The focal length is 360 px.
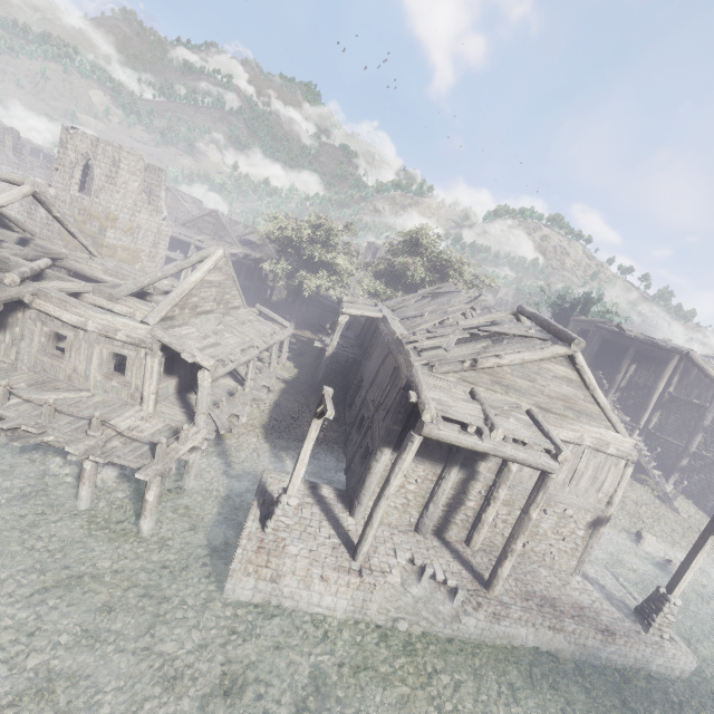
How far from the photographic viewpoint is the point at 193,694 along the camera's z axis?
25.7 feet

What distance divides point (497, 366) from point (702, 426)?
21246 mm

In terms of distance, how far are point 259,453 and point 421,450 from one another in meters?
7.77

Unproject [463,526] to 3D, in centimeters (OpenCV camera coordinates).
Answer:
(409, 649, 1370)

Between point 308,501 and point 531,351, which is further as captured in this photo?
point 308,501

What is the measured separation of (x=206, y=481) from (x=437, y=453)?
353 inches

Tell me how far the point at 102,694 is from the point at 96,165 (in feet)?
102

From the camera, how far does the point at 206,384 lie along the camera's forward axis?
509 inches

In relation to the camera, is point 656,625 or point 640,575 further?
point 640,575

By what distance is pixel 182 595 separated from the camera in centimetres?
980

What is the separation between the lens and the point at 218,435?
16547mm

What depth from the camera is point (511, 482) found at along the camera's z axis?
13.4m

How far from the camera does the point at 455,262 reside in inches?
1109

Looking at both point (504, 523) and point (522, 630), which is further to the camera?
point (504, 523)

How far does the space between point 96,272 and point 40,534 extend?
1393 cm

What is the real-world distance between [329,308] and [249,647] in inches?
1311

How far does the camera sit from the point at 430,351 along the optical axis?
1309 centimetres

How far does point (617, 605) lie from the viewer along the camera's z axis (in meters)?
13.5

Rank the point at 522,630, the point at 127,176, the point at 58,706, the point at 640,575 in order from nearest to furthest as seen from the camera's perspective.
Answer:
the point at 58,706
the point at 522,630
the point at 640,575
the point at 127,176

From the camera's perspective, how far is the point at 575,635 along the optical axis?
1155cm

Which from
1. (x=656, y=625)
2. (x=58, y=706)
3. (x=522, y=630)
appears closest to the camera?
(x=58, y=706)

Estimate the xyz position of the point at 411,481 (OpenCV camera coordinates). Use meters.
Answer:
(1.98, 4.55, 13.05)

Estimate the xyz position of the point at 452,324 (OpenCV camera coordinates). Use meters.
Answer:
(4.40, -1.52, 16.45)
